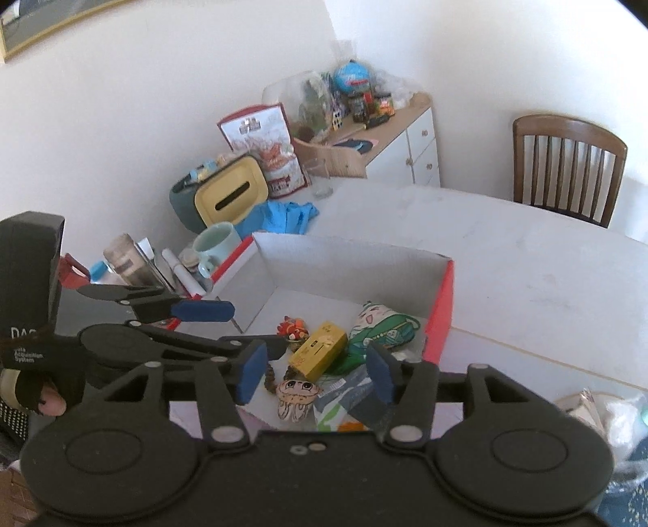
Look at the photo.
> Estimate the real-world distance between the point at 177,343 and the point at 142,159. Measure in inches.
It comes to 25.6in.
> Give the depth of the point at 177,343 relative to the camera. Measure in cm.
14.6cm or so.
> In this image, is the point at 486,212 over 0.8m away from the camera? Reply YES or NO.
NO
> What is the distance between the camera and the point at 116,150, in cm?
Depth: 54.2cm.
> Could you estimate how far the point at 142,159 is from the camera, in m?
I'd say 0.603m.
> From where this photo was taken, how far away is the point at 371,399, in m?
Approximately 0.250m.
